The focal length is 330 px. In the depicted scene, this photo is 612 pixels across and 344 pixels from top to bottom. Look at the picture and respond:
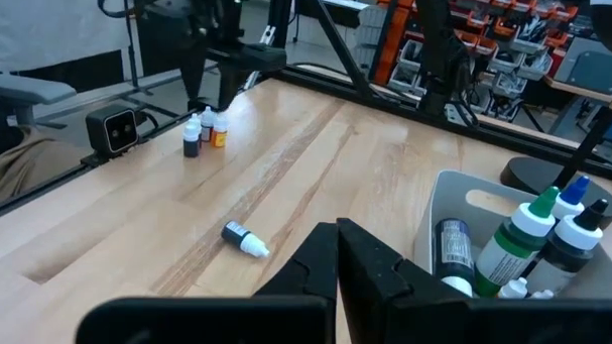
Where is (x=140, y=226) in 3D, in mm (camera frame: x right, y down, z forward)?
(-156, 51, 305)

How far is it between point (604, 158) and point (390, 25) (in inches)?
80.71

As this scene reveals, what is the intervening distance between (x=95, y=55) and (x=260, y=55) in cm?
226.5

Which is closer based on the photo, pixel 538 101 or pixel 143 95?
pixel 538 101

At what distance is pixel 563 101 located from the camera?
2.090 meters

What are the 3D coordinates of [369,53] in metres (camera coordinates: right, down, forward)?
(0.496, -0.923, 2.563)

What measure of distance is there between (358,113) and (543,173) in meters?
0.327

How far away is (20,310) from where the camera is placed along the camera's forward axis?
0.223m

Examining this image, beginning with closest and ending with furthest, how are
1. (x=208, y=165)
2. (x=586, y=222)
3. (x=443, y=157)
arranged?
(x=586, y=222)
(x=208, y=165)
(x=443, y=157)

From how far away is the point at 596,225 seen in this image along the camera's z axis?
254mm

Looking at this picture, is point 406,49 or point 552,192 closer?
point 552,192

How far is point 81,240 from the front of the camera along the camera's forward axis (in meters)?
0.280

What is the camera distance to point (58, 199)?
315 mm

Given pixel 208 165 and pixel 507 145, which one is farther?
pixel 507 145

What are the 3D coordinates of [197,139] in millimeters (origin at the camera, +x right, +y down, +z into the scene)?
(-137, -40, 409)

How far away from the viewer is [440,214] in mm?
349

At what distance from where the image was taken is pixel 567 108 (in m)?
2.116

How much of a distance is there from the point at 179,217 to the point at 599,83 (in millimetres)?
2350

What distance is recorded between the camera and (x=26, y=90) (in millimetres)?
692

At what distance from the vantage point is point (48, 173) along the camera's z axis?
1.576 feet

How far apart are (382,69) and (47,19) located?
84.21 inches

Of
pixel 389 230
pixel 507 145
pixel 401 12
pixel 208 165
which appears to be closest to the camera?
pixel 389 230

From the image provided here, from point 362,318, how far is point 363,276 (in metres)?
0.010
